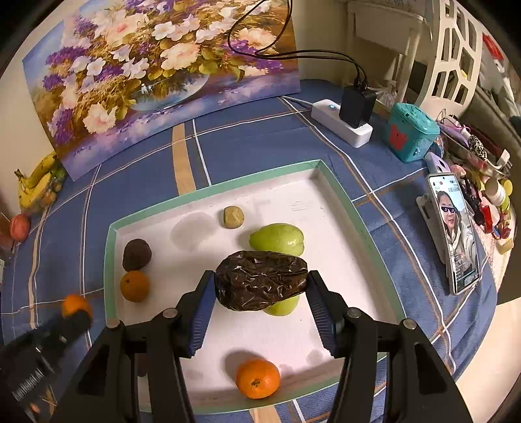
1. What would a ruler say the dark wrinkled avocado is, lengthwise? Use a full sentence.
The overall length of the dark wrinkled avocado works out to 5.1 cm.
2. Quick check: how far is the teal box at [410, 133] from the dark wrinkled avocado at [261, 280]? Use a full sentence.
The estimated distance from the dark wrinkled avocado to the teal box is 31.5 cm.
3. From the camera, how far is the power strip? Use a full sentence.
Measured from the camera, the power strip is 28.1 cm away.
